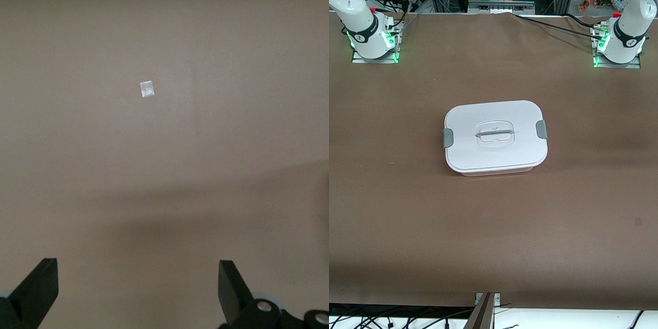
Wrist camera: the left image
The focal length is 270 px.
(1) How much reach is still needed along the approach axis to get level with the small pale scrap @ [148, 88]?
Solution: Around 15.5 inches to go.
